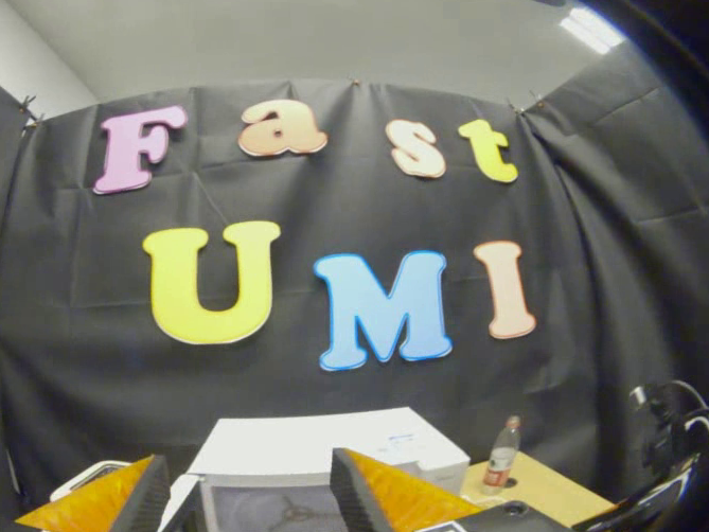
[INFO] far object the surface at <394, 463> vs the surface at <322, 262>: The surface at <322, 262>
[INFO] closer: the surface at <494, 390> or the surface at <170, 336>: The surface at <170, 336>
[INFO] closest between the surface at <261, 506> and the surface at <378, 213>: The surface at <261, 506>
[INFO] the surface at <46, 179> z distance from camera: 688 mm
